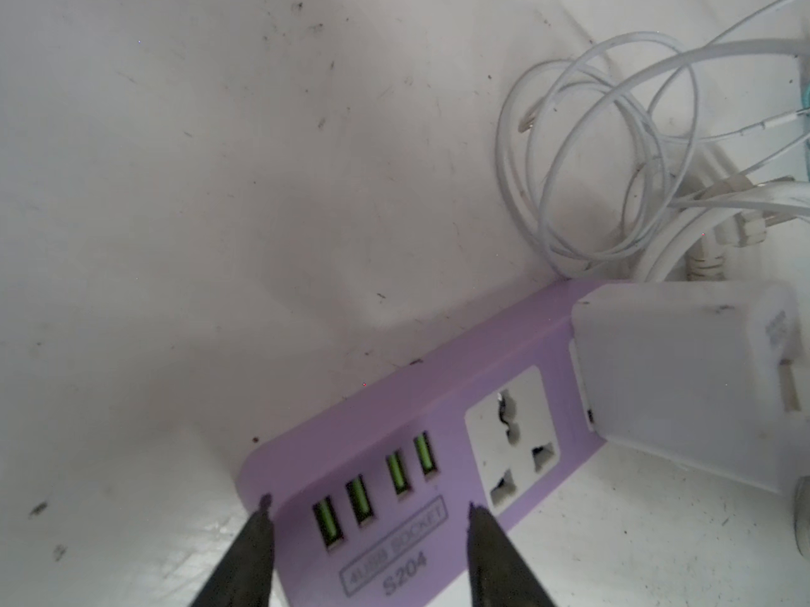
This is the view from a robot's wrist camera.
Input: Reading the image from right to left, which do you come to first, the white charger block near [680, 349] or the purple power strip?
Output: The white charger block
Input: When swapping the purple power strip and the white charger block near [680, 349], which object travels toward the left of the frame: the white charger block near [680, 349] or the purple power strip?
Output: The white charger block
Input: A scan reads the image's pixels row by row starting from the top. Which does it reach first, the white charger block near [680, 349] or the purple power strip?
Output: The white charger block
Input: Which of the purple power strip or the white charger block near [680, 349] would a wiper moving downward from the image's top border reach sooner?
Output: The white charger block
